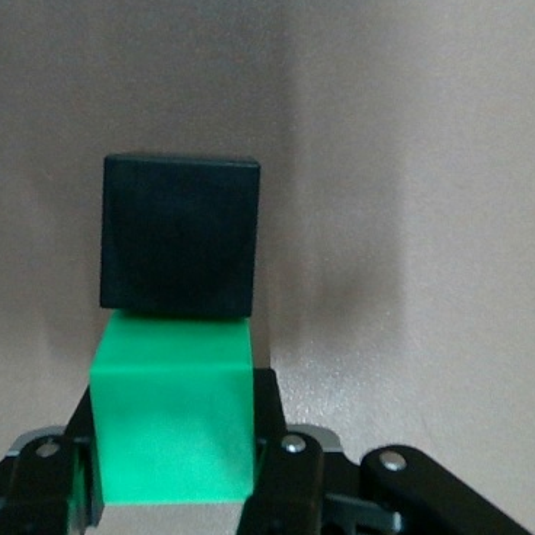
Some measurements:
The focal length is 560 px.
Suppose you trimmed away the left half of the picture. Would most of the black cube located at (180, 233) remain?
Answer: no
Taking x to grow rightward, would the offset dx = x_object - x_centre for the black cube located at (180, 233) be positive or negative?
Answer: negative
